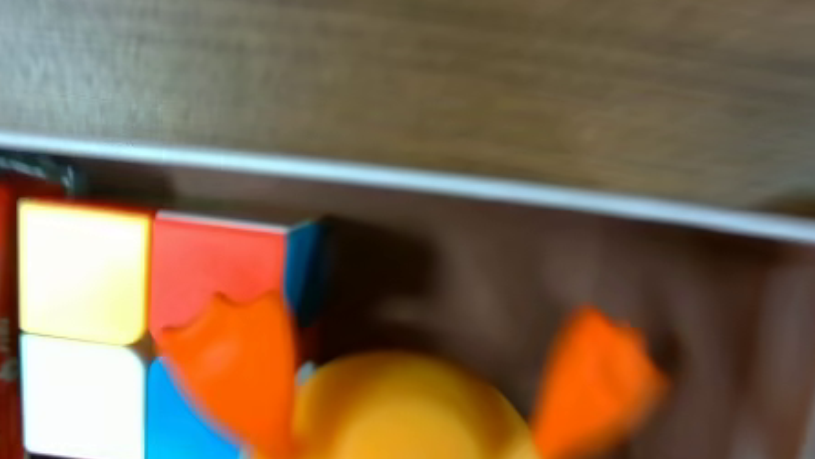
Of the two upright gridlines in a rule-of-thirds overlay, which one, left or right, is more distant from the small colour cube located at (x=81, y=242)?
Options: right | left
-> right
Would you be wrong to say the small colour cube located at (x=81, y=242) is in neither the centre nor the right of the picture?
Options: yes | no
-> no
